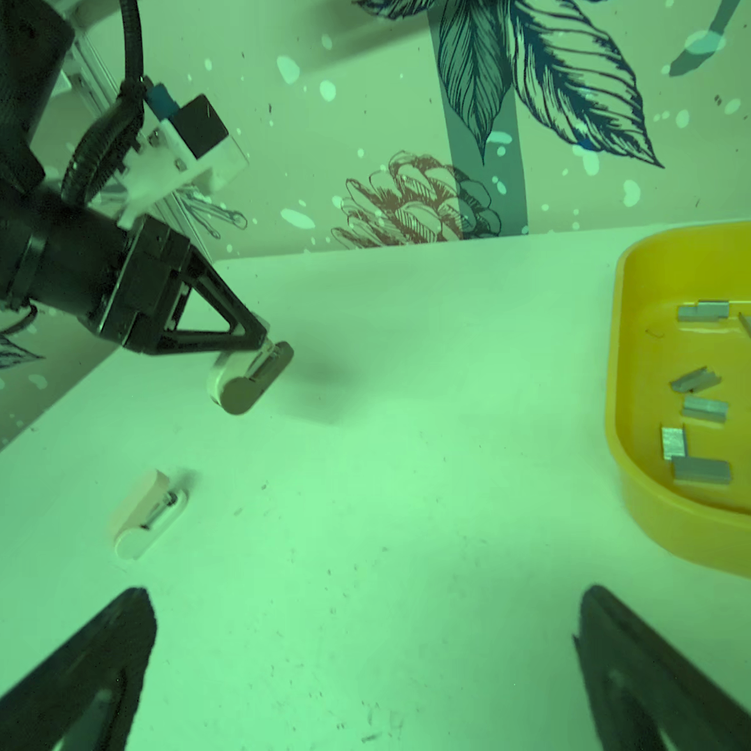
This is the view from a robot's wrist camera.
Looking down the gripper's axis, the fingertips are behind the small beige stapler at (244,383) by 0.201m.
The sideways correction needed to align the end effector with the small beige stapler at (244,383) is 0.081m to the left.
